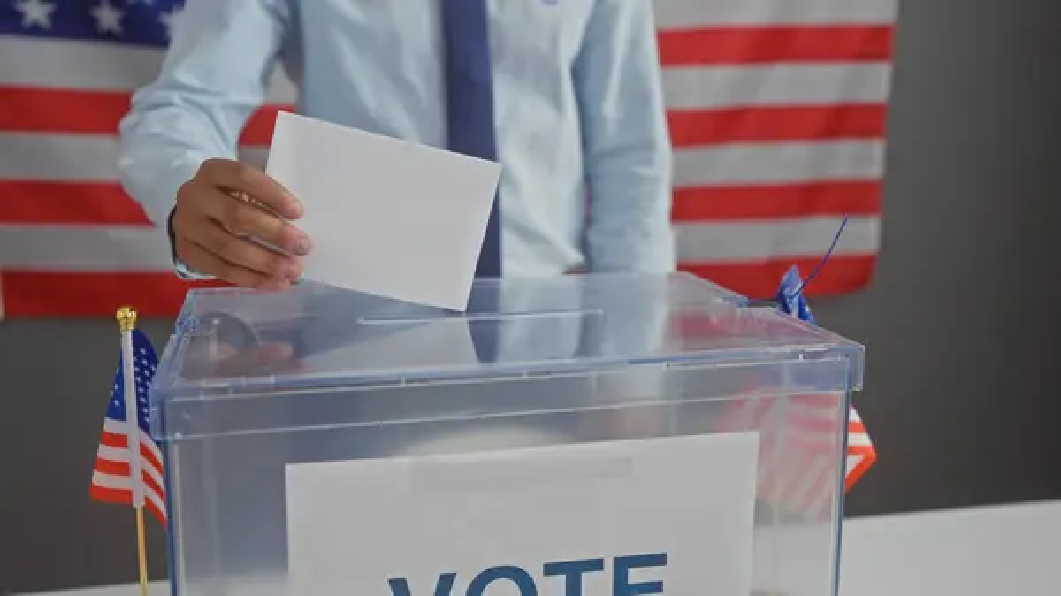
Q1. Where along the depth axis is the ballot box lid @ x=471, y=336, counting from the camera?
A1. 1.016 m

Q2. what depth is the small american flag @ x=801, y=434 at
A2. 0.983 m

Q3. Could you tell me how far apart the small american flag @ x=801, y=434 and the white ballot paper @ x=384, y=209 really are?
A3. 0.284 m

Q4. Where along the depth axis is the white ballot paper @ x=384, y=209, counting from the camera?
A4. 1.001 m

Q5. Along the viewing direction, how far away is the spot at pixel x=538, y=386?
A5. 0.923 m

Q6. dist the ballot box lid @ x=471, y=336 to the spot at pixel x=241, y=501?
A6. 0.186 m

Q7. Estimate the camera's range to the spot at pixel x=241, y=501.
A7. 0.904 m

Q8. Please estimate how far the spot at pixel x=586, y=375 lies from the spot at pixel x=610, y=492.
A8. 0.069 m

